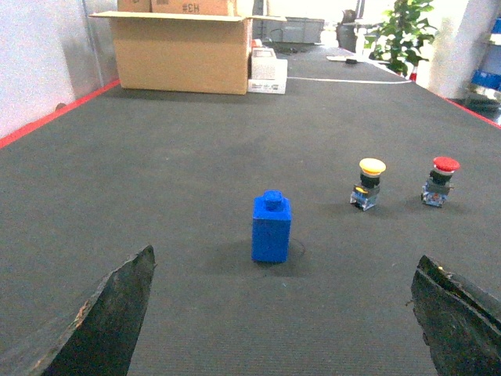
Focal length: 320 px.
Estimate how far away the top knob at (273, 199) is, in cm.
38.4
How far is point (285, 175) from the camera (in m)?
0.635
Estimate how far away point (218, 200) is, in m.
0.544
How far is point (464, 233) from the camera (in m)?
0.485
